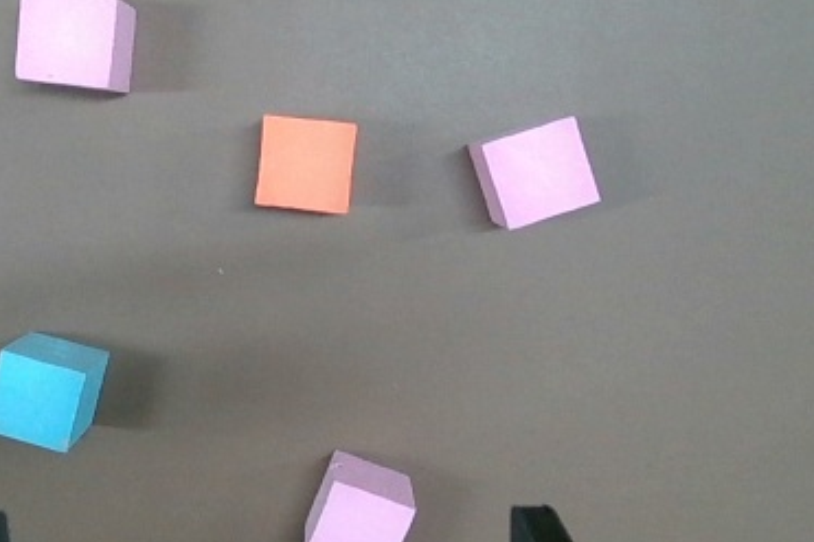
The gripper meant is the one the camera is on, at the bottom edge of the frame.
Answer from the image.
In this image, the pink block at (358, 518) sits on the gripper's right.
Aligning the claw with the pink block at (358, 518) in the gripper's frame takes 1.6 in right and 7.7 in down.
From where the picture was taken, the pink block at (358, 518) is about 22.6 in away.
